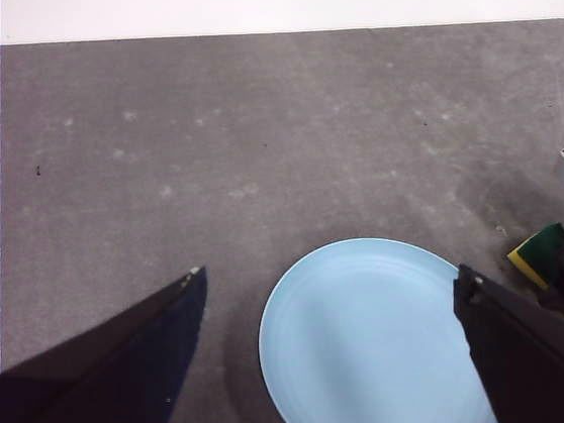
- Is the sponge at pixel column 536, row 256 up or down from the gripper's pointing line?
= down
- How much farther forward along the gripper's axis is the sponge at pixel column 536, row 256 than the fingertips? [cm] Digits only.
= 27.6
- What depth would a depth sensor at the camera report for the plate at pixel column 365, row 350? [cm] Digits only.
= 37.2
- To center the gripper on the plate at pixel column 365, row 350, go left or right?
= right
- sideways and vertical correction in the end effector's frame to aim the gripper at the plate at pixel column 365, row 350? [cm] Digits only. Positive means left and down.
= [-2.8, 18.1]
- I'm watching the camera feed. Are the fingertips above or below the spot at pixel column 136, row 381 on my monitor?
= above
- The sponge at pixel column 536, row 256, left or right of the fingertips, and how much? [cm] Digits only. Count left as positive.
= -19.6
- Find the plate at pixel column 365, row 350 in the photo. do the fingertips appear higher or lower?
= higher
